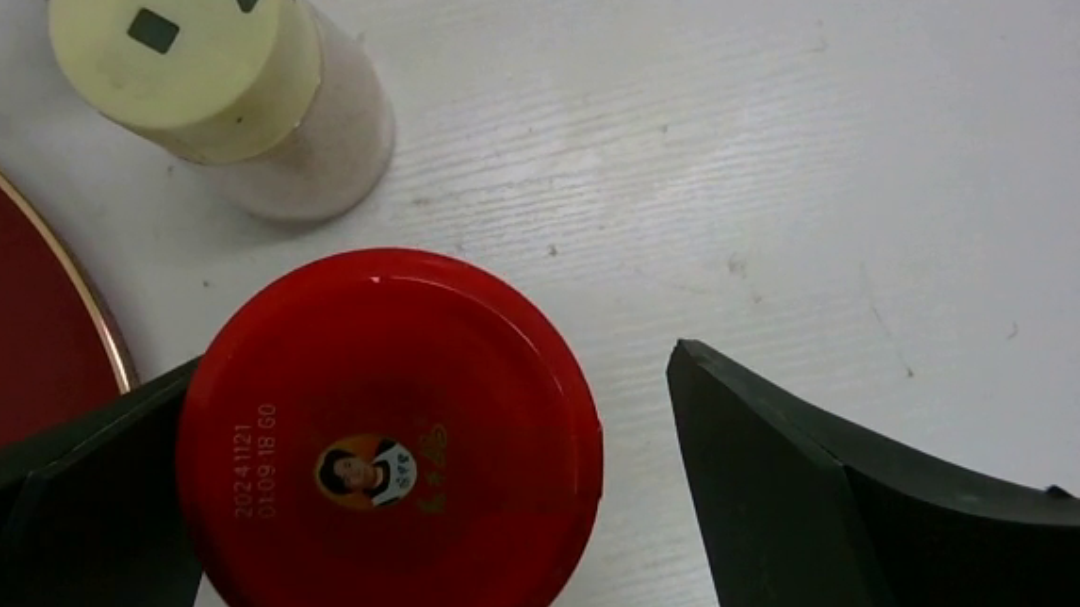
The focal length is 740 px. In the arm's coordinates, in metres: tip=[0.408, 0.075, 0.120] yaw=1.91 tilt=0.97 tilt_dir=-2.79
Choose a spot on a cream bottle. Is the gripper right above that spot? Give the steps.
Cream bottle: pixel (223, 63)
Going straight down, the gripper lands at: (455, 362)
Gap right in the image ≈ -0.044 m
Gap up in the image ≈ 0.059 m
Image right, in the arm's axes = (cos(yaw), sin(yaw)) = (cos(1.91), sin(1.91)) = (-0.333, 0.943)
Image up, in the arm's axes = (-sin(yaw), cos(yaw)) = (-0.943, -0.333)
Move = gap right × image right + gap up × image up = -0.044 × (-0.333, 0.943) + 0.059 × (-0.943, -0.333) = (-0.041, -0.061) m
Goal = tip + move = (0.408, 0.075) + (-0.041, -0.061) = (0.367, 0.014) m
Distance to move = √((-0.041)² + (-0.061)²) = 0.073 m
Lined up (within 0.02 m)? 0.073 ≥ 0.02, so no
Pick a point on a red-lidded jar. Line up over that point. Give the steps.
Red-lidded jar: pixel (389, 460)
Going straight down, the gripper lands at: (455, 362)
Gap right in the image ≈ -0.007 m
Gap up in the image ≈ -0.013 m
Image right, in the arm's axes = (cos(yaw), sin(yaw)) = (cos(1.91), sin(1.91)) = (-0.333, 0.943)
Image up, in the arm's axes = (-sin(yaw), cos(yaw)) = (-0.943, -0.333)
Move = gap right × image right + gap up × image up = -0.007 × (-0.333, 0.943) + (-0.013) × (-0.943, -0.333) = (0.015, -0.002) m
Goal = tip + move = (0.408, 0.075) + (0.015, -0.002) = (0.423, 0.073) m
Distance to move = √(0.015² + (-0.002)²) = 0.015 m
Lined up to begin with (within 0.02 m)? 0.015 < 0.02, so yes
